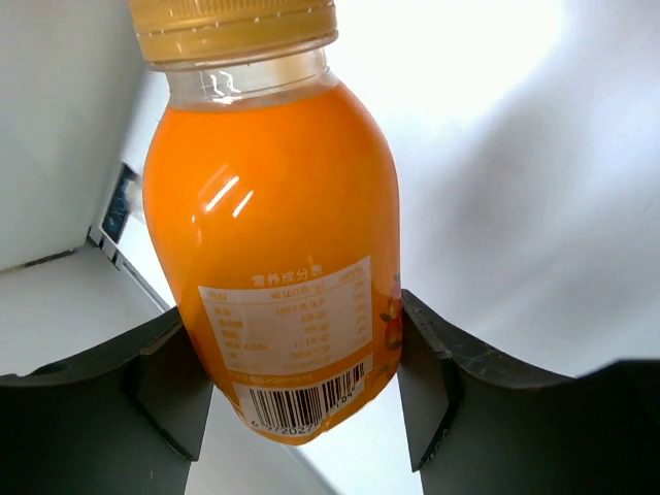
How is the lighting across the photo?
It is bright, with an overexposed white patch near the top and soft grey shadows on the right.

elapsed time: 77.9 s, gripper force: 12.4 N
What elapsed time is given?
77.9 s

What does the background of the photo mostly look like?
It is mostly plain white and pale grey surfaces.

Tell me the distance between the spot at (x=548, y=132) and the stubby orange bottle at (x=268, y=205). Use a full sentence.
The Euclidean distance from the spot at (x=548, y=132) to the stubby orange bottle at (x=268, y=205) measures 24.4 cm.

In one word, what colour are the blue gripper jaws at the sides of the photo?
Black

